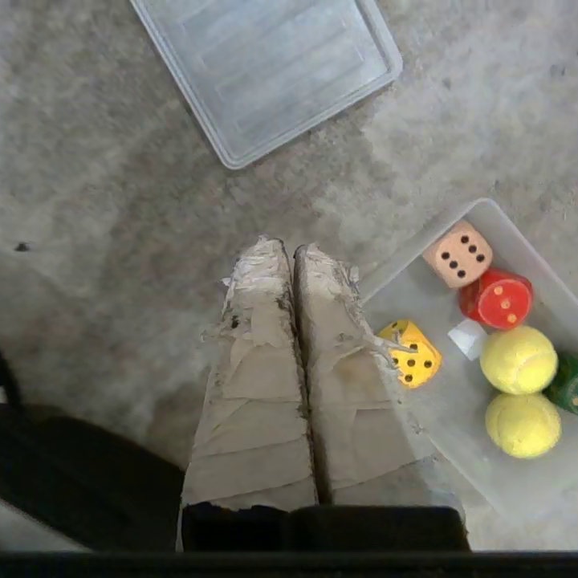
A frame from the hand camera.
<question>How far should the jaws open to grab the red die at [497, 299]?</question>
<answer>About 5.9 cm.</answer>
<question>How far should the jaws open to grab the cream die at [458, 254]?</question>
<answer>About 4.8 cm.</answer>
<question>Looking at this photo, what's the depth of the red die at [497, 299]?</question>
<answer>About 45.3 cm.</answer>
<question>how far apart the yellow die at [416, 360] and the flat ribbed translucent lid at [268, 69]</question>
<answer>About 29.5 cm.</answer>
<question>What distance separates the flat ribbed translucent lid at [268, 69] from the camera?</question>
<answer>About 46.5 cm.</answer>
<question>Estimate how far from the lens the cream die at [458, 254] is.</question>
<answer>About 44.5 cm.</answer>
